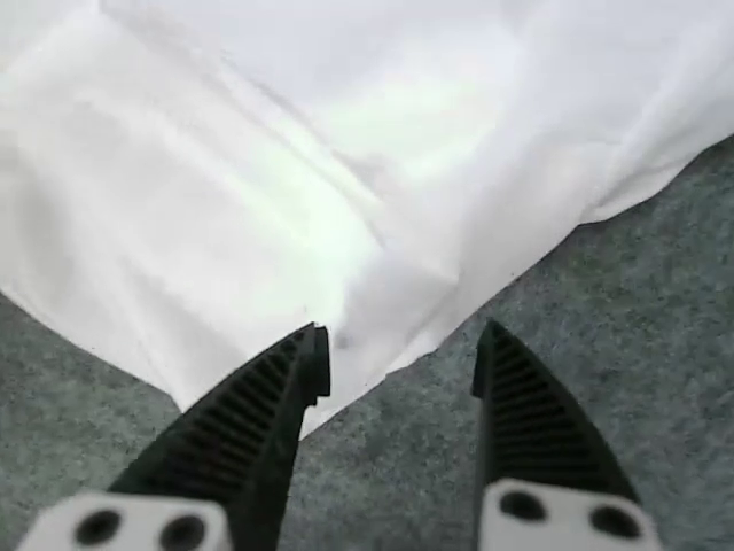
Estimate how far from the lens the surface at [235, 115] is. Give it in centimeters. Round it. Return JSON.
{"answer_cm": 14}

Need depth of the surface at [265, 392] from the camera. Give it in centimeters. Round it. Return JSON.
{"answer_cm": 10}

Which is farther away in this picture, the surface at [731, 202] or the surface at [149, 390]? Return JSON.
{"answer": "surface at [149, 390]"}

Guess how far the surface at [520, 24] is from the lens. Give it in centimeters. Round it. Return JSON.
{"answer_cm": 13}

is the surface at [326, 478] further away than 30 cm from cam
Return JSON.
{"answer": false}

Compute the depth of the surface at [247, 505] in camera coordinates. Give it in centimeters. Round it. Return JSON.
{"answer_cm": 8}

